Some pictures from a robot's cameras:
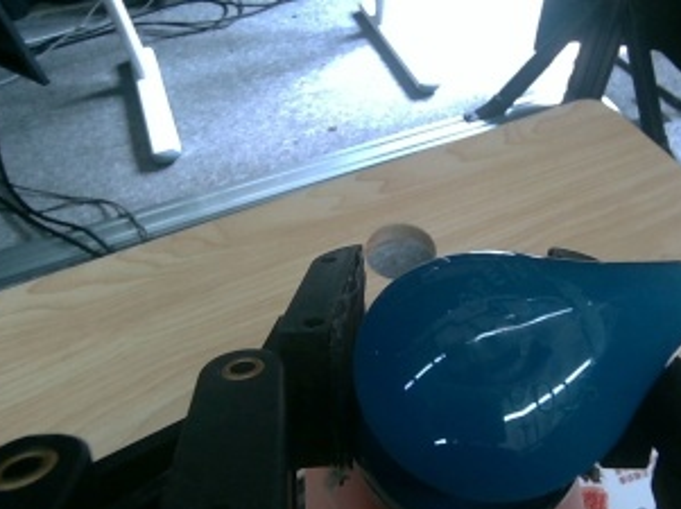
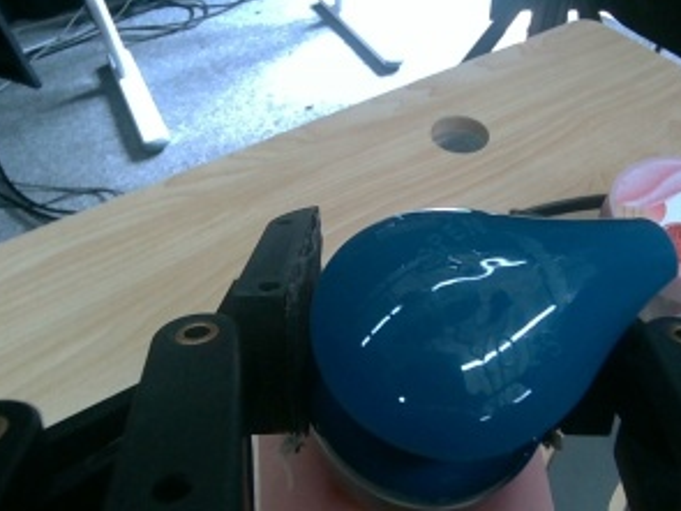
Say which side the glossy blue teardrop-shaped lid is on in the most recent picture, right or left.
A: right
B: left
A
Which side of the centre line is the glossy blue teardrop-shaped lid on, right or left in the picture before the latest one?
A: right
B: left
A
